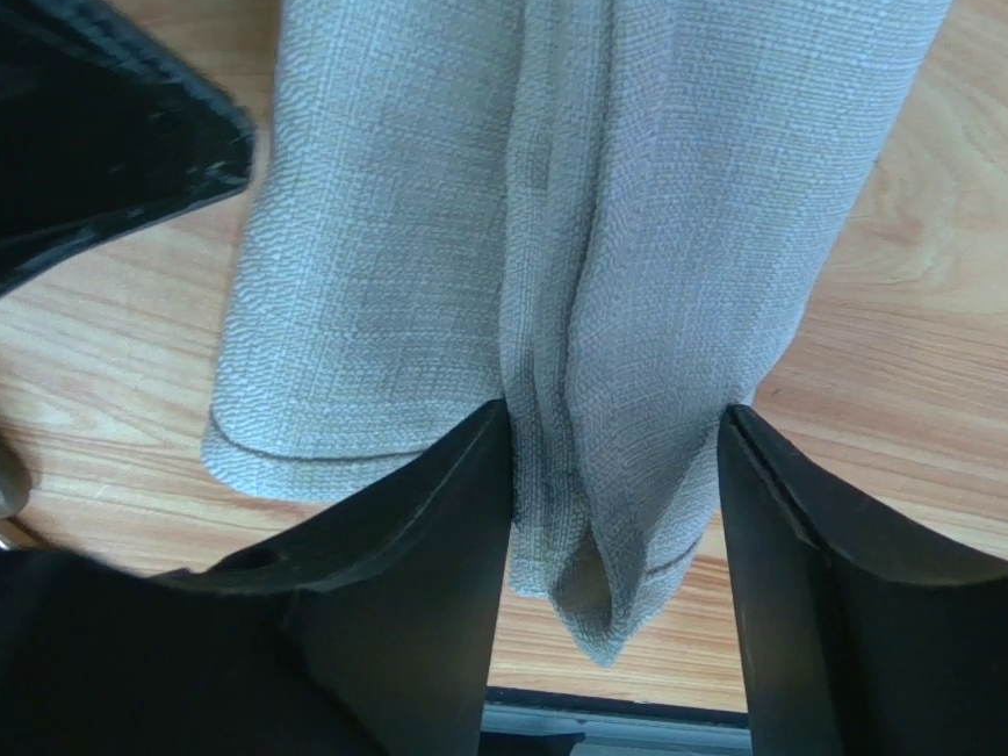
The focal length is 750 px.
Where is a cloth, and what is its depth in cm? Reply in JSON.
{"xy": [588, 98], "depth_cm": 11.1}
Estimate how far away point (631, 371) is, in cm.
12.9
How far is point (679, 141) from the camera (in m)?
0.117
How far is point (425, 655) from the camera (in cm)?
8.1
